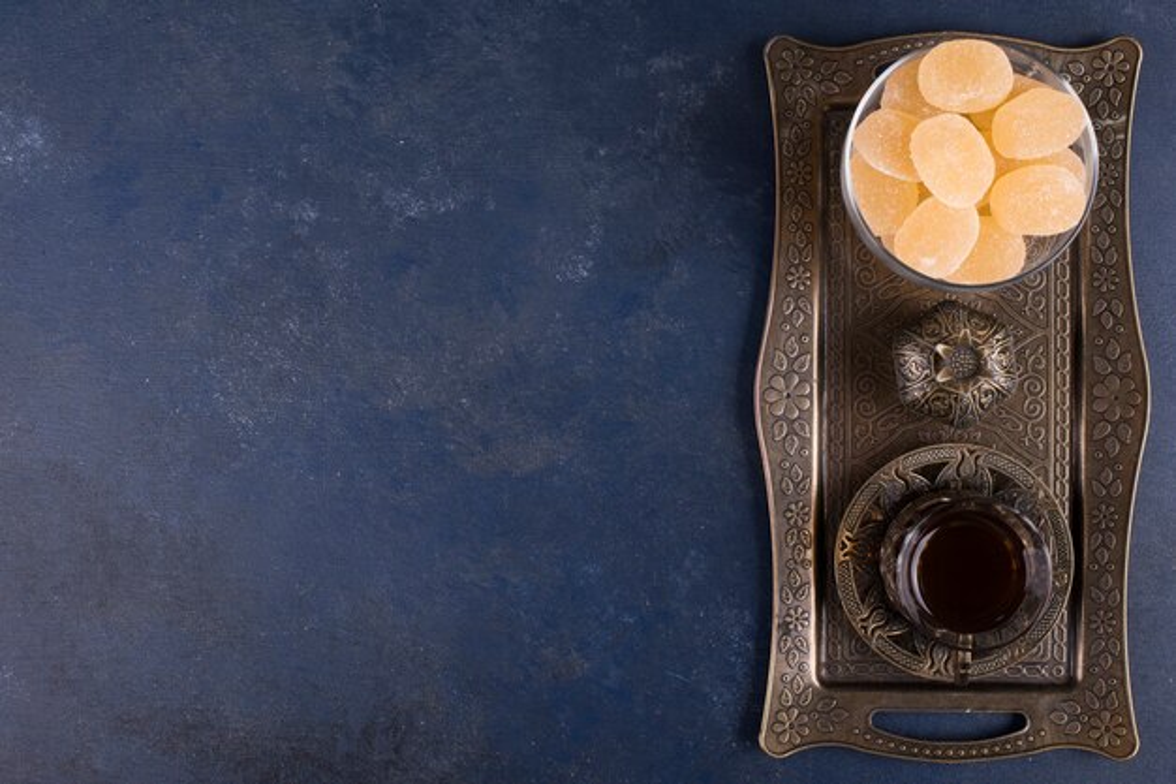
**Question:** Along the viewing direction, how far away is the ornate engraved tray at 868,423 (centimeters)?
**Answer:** Around 80.3 cm

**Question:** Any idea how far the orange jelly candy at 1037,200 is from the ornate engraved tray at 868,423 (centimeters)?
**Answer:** Around 13.6 cm

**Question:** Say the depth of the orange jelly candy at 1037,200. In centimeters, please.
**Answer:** Around 73.6 cm

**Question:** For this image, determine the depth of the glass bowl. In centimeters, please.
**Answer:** Around 75.1 cm

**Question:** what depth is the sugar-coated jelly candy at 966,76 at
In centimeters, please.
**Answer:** Around 74.1 cm

